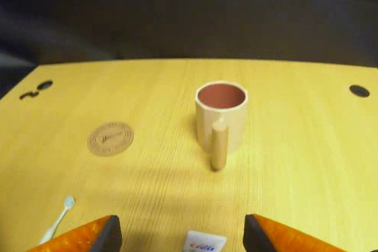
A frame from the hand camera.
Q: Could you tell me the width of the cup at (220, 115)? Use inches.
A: 2.8 in
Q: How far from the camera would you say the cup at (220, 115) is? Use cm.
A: 32.5 cm
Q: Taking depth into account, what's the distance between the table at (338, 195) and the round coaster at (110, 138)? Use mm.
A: 392 mm
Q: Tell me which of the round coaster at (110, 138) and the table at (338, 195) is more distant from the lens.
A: the round coaster
